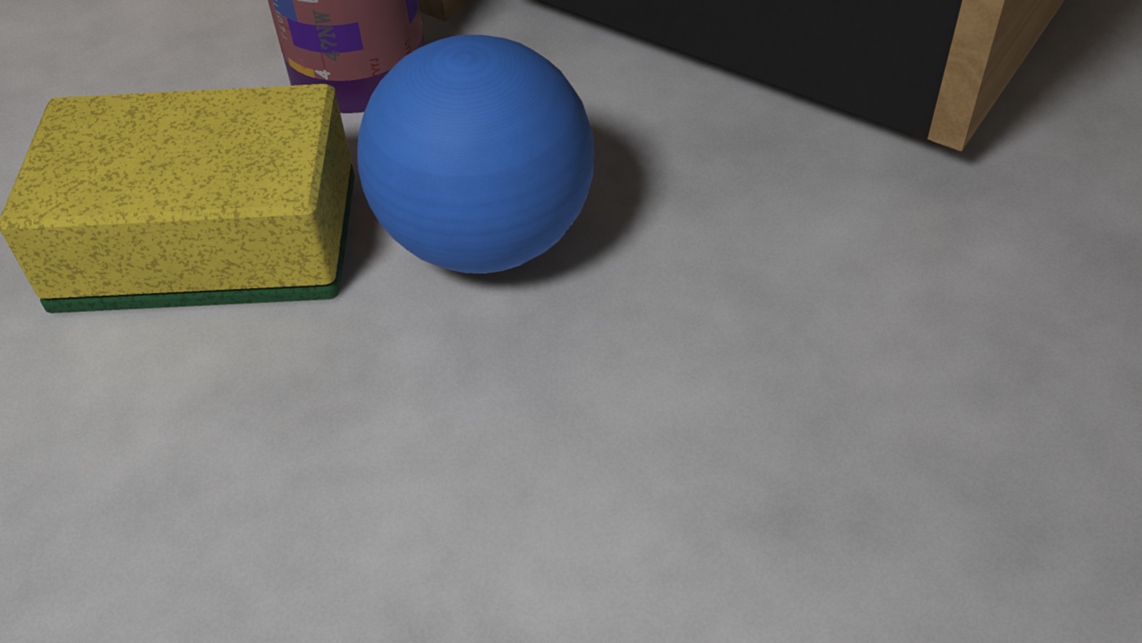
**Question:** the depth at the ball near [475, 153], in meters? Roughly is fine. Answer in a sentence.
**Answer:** The camera is separated from the ball near [475, 153] by 0.32 m.

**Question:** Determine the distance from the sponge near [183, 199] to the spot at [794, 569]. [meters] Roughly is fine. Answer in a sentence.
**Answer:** The estimated distance from the spot at [794, 569] to the sponge near [183, 199] is 0.20 m.

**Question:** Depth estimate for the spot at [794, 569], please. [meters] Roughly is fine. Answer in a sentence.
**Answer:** Looking through the camera, the spot at [794, 569] is about 0.30 m away.

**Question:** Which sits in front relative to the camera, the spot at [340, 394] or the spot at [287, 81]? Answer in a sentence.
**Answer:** Of the spot at [340, 394] and the spot at [287, 81], the one in front from the camera's view is the spot at [340, 394].

